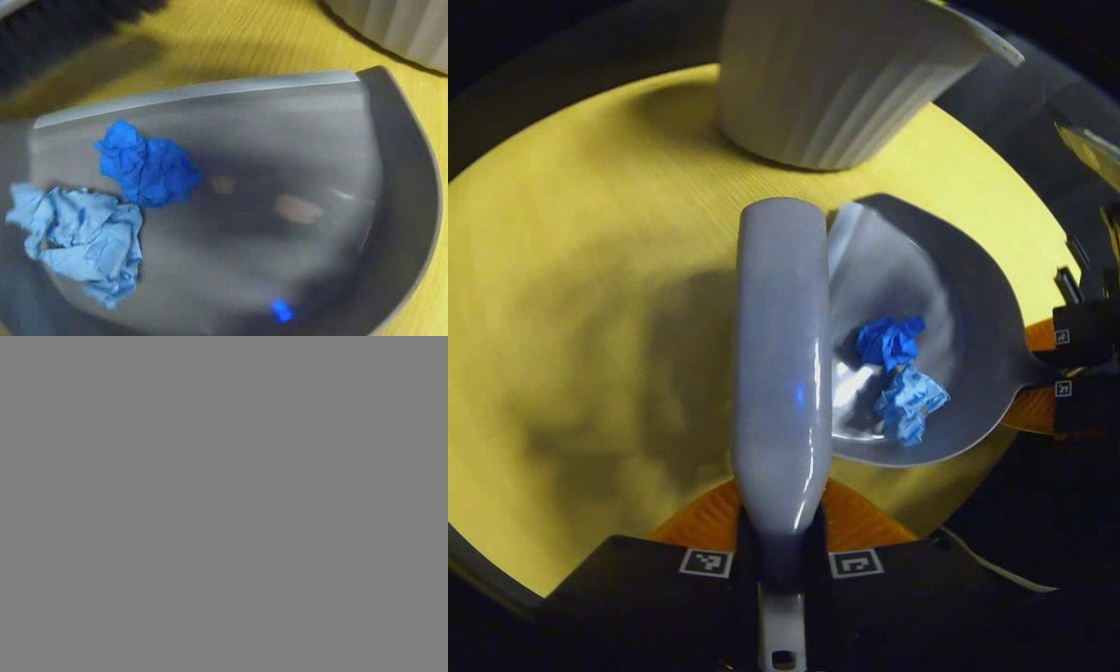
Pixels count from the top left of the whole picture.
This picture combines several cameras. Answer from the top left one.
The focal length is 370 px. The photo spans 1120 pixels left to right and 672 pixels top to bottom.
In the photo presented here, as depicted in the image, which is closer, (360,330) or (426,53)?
(360,330)

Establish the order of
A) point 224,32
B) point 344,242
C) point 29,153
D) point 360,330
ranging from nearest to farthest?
point 360,330 → point 344,242 → point 29,153 → point 224,32

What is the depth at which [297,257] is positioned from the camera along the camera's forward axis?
0.132 metres

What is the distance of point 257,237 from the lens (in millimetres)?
137

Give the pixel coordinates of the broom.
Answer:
(25,29)

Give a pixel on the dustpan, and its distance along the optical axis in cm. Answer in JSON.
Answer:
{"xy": [237, 224], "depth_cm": 14.0}

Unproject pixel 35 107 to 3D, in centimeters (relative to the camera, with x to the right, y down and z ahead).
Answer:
(-11.8, -4.7, 20.3)

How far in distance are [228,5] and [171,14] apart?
4.0 cm

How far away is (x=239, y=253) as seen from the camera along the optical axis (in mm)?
135

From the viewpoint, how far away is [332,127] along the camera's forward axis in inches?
5.87

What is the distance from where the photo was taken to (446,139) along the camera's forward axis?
0.156 m

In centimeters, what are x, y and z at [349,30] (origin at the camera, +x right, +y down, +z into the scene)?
(8.0, -9.9, 20.1)

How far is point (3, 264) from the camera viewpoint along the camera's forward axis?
0.397ft

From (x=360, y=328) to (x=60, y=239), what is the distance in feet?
0.413

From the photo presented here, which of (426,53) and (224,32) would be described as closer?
(426,53)

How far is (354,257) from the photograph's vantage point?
13.0 centimetres

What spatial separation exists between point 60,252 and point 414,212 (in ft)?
0.472

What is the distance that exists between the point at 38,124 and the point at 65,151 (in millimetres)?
24

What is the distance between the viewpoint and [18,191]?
5.74 inches
